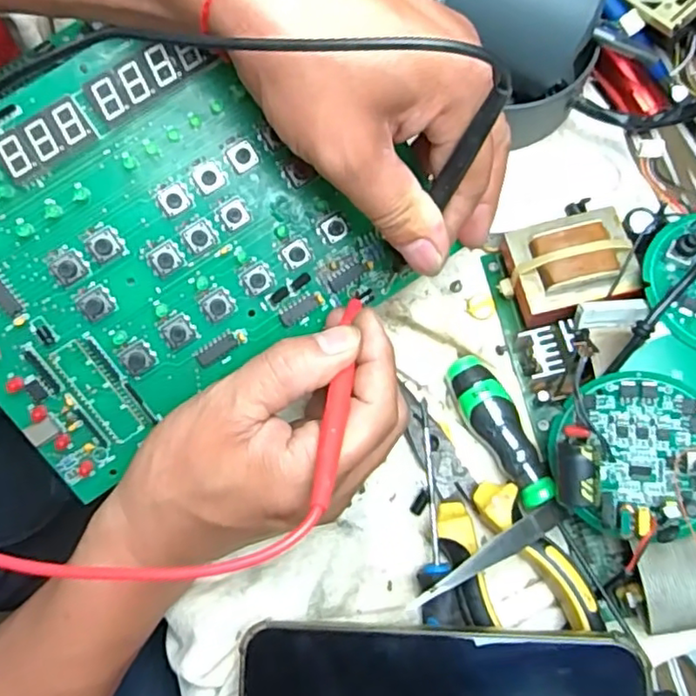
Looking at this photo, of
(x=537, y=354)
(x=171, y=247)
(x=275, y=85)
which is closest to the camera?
(x=275, y=85)

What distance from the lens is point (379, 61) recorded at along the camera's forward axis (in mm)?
204

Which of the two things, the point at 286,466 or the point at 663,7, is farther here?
the point at 663,7

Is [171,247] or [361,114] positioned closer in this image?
[361,114]

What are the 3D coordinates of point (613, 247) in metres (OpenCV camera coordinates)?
(0.129, -0.049, 0.306)

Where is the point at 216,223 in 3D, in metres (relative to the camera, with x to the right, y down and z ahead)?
(-0.059, -0.056, 0.282)

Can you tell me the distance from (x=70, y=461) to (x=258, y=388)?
0.107 m

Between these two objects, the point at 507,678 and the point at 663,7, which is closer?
the point at 507,678

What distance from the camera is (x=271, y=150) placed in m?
0.281

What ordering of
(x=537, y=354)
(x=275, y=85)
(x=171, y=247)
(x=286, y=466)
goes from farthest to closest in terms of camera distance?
(x=537, y=354), (x=171, y=247), (x=286, y=466), (x=275, y=85)

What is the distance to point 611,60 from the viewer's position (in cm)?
36.2

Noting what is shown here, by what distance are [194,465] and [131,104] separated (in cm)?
15.0

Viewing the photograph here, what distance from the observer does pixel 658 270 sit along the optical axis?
0.293 metres

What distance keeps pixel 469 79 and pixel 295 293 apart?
124mm

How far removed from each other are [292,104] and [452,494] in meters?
0.189

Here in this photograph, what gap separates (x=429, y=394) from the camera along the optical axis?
12.84 inches

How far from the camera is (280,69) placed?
0.205 metres

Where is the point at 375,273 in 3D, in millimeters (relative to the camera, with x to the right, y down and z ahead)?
(13, -36, 302)

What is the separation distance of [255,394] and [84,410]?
0.092 m

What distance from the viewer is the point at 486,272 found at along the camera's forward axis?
34.9 cm

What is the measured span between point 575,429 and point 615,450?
0.020m

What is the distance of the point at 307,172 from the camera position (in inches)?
11.24

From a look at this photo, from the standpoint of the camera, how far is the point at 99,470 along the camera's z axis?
0.960ft
